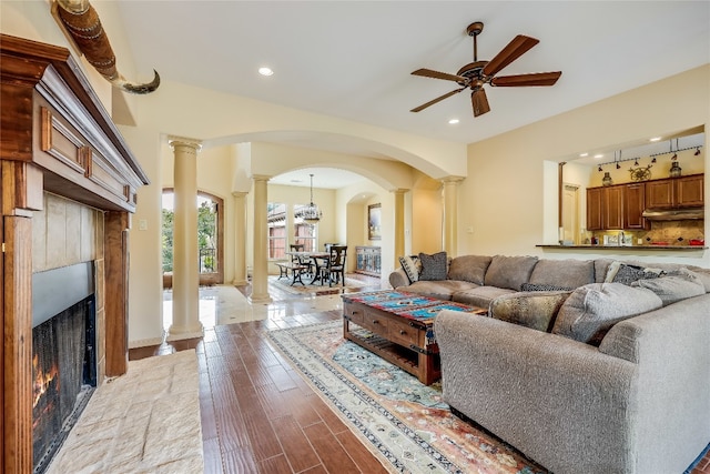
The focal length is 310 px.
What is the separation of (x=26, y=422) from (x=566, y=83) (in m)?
4.77

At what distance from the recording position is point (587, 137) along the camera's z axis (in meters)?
4.02

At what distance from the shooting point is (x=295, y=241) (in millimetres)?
9953

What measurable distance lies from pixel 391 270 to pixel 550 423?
634cm

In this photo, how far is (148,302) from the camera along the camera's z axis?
327cm

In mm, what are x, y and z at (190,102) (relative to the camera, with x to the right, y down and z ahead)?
(-1857, -1513, 3469)

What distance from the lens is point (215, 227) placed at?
7.64 meters

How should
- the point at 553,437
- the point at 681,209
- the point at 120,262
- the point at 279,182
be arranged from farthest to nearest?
the point at 279,182 > the point at 681,209 > the point at 120,262 > the point at 553,437

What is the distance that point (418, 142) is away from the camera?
16.9 feet

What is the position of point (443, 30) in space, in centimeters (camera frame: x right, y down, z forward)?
(73, -170, 254)

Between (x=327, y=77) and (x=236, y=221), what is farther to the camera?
(x=236, y=221)

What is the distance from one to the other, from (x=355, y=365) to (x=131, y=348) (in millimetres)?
2325

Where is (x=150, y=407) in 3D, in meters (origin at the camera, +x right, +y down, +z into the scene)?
(-1.31, 1.10, 1.98)

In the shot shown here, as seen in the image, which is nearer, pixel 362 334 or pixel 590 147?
pixel 362 334

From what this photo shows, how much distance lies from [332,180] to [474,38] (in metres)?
6.71

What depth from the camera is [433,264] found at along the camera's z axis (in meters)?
4.69

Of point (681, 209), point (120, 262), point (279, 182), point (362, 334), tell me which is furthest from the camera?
point (279, 182)

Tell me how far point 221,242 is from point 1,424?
712cm

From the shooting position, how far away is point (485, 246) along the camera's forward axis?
212 inches

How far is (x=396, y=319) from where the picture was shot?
2.59 metres

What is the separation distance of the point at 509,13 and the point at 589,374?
8.25 feet

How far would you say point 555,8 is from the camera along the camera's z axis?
7.51 ft
